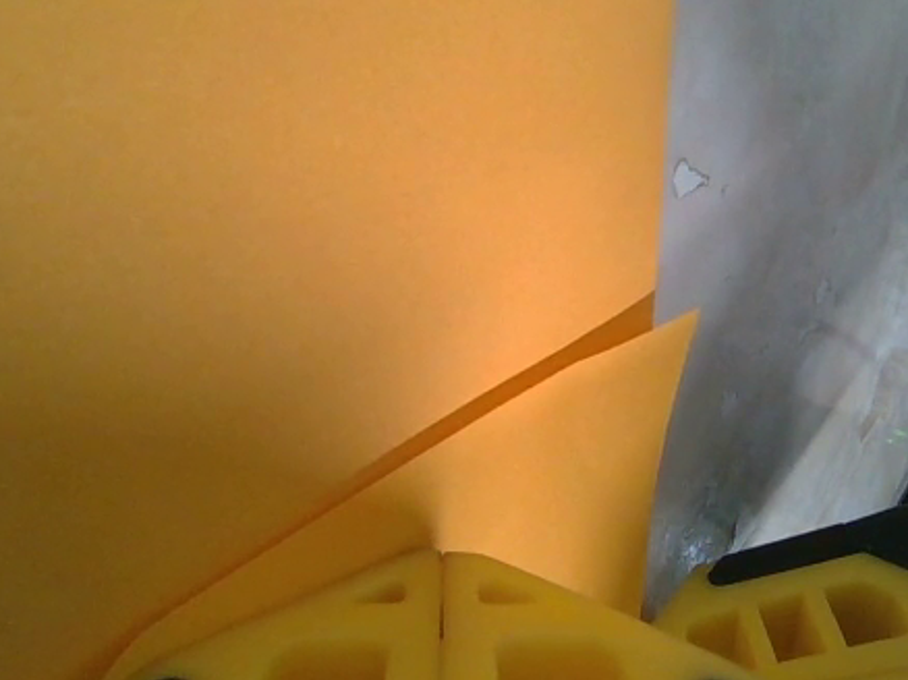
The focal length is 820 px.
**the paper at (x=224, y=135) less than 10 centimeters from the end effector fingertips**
yes

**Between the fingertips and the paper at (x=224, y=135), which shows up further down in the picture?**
the fingertips

